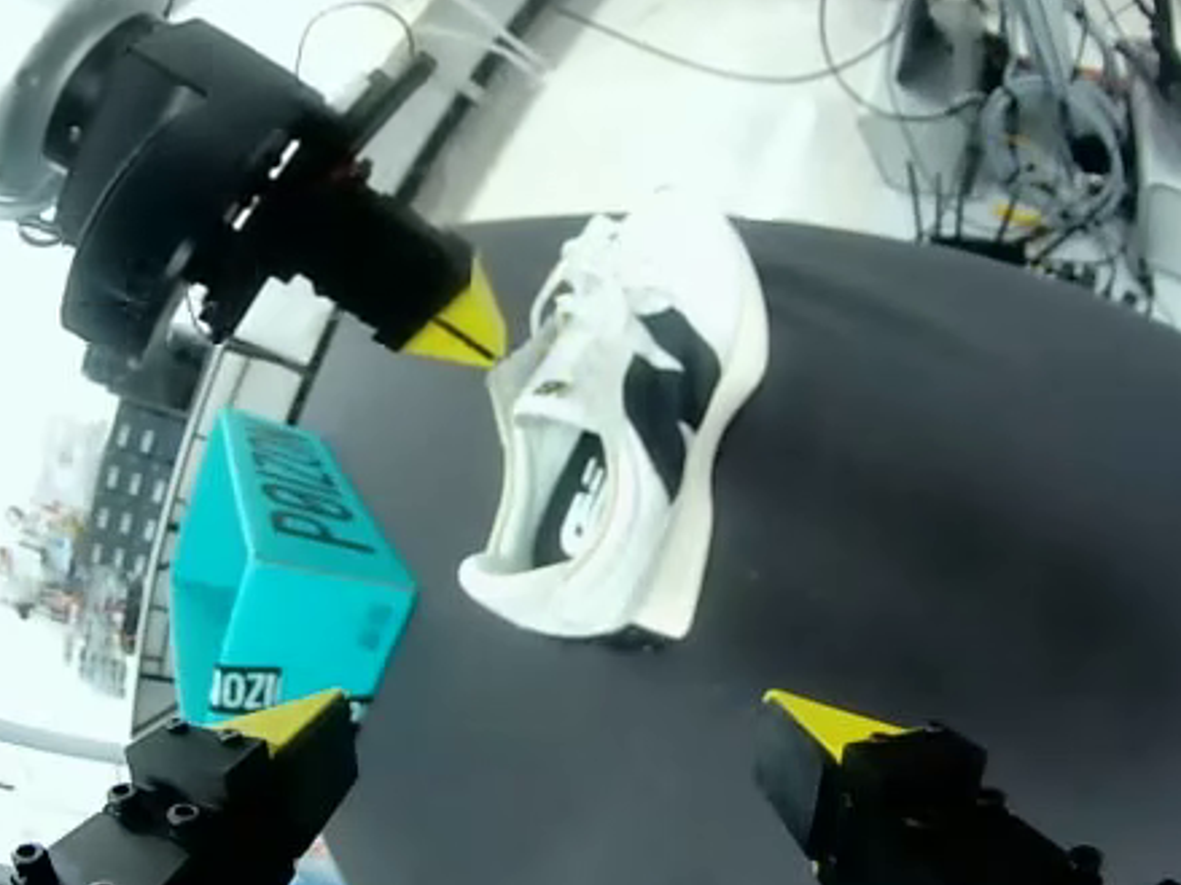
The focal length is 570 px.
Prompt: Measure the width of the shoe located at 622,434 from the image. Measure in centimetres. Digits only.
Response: 13.4

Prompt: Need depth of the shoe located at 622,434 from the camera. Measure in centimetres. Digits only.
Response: 26.3

